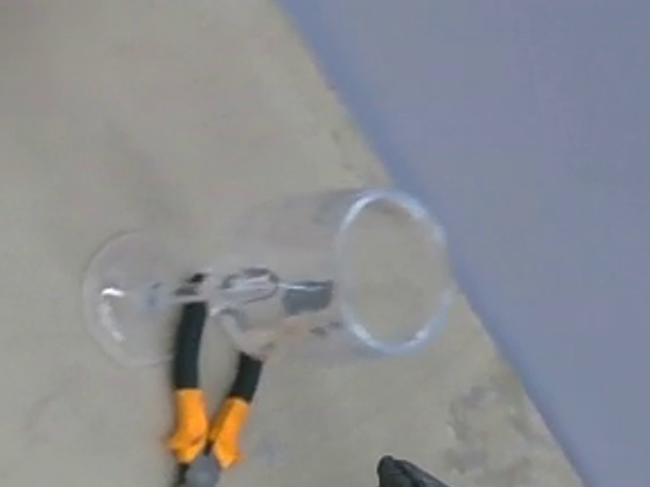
From the camera's viewpoint, the closer of the spot at column 305, row 456 and the spot at column 71, row 89 is the spot at column 71, row 89.
Of the spot at column 574, row 21 and the spot at column 337, row 19, the one with the larger depth is the spot at column 337, row 19.
The image puts the spot at column 479, row 122 at a depth of 55.6 cm.
The camera sees the spot at column 350, row 12 at a depth of 55.7 cm.
The spot at column 168, row 458 sits 48.9 cm from the camera.
The spot at column 479, row 122 and the spot at column 574, row 21 are 8.8 cm apart.
A straight line from the spot at column 337, row 19 to the spot at column 71, row 89 would be 16.6 cm long.
